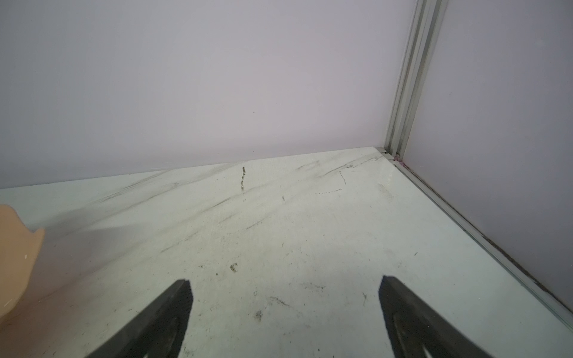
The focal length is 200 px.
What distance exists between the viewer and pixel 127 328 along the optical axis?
65 mm

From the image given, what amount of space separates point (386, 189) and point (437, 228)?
0.268ft

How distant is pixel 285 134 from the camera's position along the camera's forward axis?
424mm

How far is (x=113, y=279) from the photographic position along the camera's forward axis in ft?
0.713

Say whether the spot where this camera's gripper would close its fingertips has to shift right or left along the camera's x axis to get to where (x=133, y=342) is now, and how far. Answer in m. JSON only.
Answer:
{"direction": "left", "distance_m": 0.045}

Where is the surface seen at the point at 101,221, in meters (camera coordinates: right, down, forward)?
(-0.261, 0.065, 0.289)

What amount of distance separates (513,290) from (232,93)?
43.4 centimetres

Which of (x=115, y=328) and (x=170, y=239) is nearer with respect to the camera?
(x=115, y=328)

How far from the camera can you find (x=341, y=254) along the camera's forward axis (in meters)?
0.230

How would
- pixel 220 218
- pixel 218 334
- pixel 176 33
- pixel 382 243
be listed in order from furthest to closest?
pixel 176 33
pixel 220 218
pixel 382 243
pixel 218 334

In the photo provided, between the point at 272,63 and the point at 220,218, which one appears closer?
the point at 220,218

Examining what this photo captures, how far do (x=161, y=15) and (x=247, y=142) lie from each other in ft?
0.754

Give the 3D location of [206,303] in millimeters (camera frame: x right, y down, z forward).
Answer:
(-74, 119, 194)

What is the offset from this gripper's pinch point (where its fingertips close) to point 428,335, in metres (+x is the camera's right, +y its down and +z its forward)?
(0.047, -0.002, -0.031)

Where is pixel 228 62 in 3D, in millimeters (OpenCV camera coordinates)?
(-93, -178, 346)

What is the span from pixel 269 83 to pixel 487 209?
38.7 cm

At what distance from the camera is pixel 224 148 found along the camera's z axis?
1.379ft

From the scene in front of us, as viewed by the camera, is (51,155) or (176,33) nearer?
(176,33)

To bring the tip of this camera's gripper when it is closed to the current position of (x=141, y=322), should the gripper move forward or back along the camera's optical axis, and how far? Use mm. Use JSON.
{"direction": "back", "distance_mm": 26}

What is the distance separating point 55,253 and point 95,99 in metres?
0.238

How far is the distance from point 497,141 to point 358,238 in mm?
227

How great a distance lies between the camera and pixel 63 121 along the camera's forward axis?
357 mm

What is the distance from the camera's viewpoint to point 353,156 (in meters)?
0.404

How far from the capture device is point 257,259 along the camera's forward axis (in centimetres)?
23.0

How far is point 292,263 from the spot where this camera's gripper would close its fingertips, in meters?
0.137

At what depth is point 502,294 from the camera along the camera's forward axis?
18.9 centimetres

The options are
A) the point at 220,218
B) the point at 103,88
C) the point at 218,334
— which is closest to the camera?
the point at 218,334
